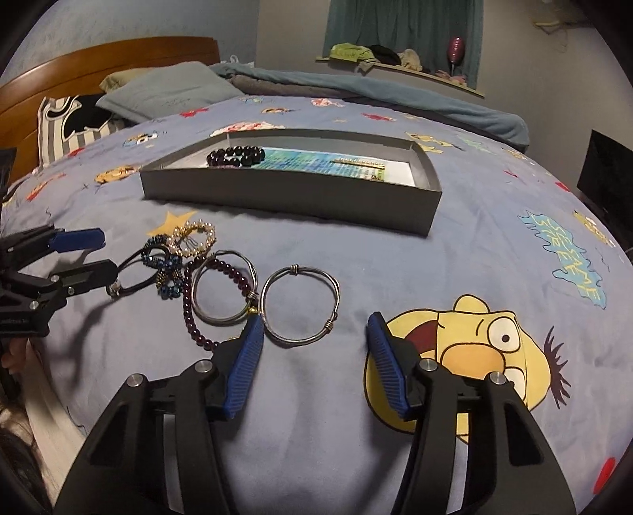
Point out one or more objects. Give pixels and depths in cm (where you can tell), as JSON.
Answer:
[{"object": "silver bangle", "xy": [301, 303]}, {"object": "grey box", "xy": [293, 194], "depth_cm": 17.5}, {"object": "thin gold bar", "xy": [358, 162], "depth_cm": 28.7}, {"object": "pearl hair clip", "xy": [194, 238], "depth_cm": 17.4}, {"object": "purple bead bracelet", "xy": [190, 301]}]

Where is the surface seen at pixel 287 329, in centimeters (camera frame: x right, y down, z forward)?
(-1.3, 3.6, 12.1)

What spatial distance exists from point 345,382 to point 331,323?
3.1 cm

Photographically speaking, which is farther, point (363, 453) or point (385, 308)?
point (385, 308)

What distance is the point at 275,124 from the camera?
0.505m

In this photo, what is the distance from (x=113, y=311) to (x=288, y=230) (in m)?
0.142

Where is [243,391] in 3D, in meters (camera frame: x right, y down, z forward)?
(-0.025, 0.048, 0.077)

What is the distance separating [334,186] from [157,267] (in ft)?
0.466

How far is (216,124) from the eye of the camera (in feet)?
1.722

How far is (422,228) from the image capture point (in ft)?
0.530

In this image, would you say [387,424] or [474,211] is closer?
[387,424]

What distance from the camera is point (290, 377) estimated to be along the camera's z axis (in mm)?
104

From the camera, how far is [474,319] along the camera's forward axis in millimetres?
115

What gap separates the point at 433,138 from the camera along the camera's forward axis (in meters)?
0.524

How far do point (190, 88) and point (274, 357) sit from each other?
1.196 meters

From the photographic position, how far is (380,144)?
0.299 meters

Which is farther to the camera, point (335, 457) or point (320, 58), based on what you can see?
point (320, 58)

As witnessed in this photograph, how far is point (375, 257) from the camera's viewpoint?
0.149 metres
